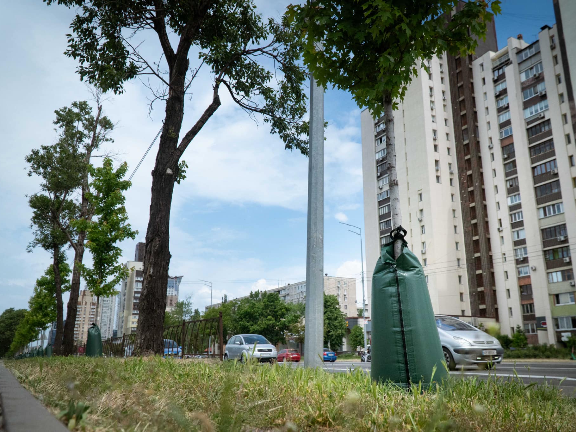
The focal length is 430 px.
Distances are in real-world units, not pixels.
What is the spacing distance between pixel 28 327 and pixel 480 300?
45.6 meters

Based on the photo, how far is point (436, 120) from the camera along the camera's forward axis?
53090 millimetres

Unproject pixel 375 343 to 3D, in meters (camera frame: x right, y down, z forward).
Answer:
(0.79, 1.16, 3.87)

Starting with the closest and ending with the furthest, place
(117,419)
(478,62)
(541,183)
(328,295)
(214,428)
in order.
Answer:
1. (214,428)
2. (117,419)
3. (541,183)
4. (478,62)
5. (328,295)

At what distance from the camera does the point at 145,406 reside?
2.53 m

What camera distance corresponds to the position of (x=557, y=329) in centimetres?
3895

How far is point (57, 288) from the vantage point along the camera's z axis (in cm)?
2546

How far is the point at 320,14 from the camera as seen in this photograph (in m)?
4.62

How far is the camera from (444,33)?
184 inches

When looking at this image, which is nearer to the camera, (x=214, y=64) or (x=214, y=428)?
(x=214, y=428)

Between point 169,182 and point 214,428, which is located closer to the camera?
point 214,428

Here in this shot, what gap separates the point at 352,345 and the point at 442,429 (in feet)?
216

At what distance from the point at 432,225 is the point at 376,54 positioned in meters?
47.5

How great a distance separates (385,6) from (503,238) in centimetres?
4778

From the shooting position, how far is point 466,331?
10527mm

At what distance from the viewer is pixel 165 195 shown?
30.6 ft

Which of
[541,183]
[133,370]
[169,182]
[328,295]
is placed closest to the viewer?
[133,370]

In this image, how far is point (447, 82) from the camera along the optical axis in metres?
55.0

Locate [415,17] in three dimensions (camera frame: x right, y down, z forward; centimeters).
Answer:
(125, -194, 416)

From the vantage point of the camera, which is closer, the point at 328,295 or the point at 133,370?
the point at 133,370

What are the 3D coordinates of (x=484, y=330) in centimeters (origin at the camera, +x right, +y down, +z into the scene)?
(111, 65, 240)

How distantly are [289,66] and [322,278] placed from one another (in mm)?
7746

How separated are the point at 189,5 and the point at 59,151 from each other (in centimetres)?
1601
